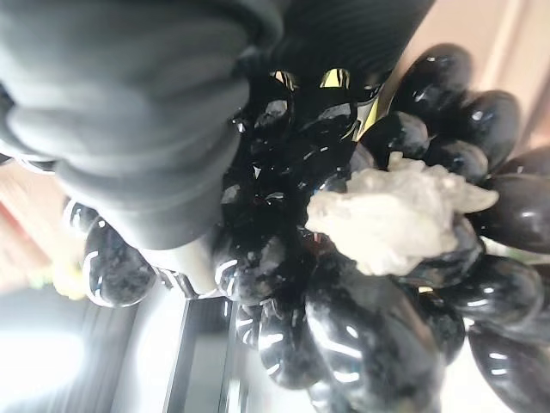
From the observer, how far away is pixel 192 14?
0.138ft

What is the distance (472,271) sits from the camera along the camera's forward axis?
6.5 cm

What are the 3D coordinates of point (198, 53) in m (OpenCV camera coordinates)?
(-0.011, -0.028, 0.045)

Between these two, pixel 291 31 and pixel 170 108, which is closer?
pixel 170 108

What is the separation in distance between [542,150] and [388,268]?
60mm

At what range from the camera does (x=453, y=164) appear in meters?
0.07

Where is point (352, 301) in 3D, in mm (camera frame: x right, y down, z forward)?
(21, 19, 63)

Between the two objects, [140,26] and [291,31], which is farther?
[291,31]

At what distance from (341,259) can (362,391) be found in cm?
2.9

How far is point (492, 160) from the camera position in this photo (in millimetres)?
78

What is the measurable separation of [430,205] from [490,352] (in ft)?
0.16

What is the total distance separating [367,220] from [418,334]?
1.10 inches

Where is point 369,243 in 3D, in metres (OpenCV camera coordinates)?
(0.024, 0.005, 0.061)

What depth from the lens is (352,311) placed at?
0.203 feet

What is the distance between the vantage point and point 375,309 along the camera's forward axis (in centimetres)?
6.1

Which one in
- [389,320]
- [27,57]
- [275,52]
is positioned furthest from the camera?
[275,52]

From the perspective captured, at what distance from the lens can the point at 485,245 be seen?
7.2cm

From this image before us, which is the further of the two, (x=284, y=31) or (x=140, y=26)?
(x=284, y=31)

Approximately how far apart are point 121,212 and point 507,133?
0.345 ft

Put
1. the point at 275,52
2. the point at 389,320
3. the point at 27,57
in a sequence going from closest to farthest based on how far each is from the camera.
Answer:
the point at 27,57
the point at 389,320
the point at 275,52

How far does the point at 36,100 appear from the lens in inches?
1.74

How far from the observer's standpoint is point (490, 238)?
72 mm
